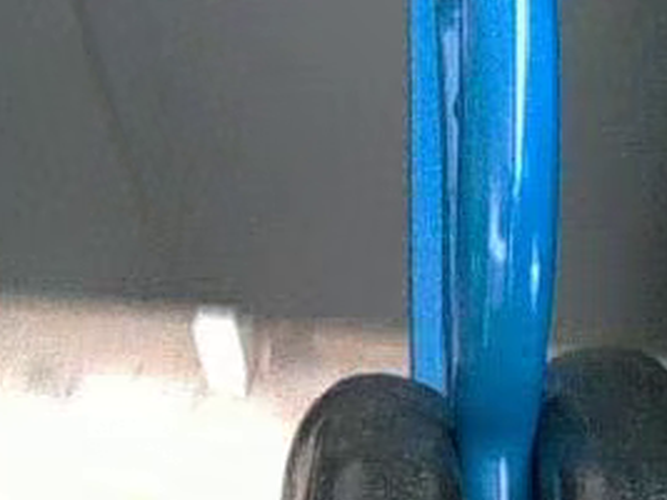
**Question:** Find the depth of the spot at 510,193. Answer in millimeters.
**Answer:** 80 millimeters.

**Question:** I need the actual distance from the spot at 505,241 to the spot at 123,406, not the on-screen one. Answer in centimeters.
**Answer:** 92.3 centimeters.

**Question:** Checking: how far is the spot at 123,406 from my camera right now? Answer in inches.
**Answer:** 38.0 inches.

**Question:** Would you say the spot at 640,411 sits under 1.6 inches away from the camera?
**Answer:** Nope.

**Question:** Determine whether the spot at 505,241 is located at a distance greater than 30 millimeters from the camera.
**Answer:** Yep.

